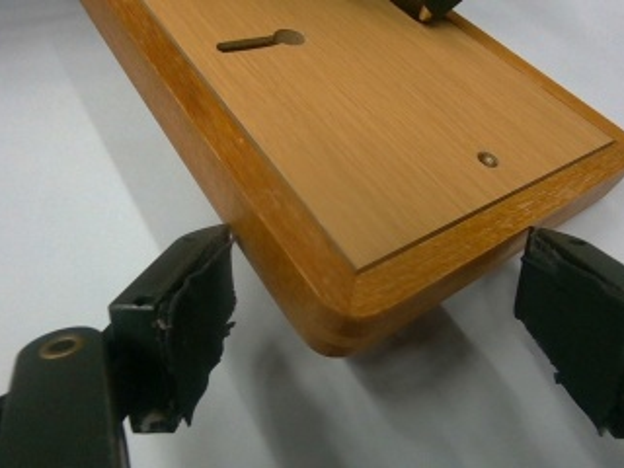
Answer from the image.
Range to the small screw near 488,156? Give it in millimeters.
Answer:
97 mm
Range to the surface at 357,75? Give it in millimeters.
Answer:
110 mm
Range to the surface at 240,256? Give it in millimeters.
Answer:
119 mm
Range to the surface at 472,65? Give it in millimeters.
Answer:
129 mm
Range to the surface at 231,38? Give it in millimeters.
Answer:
111 mm
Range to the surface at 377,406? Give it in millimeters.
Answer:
108 mm
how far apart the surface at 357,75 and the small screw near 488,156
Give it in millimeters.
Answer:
40 mm
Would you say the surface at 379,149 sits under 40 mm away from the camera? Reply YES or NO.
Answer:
NO
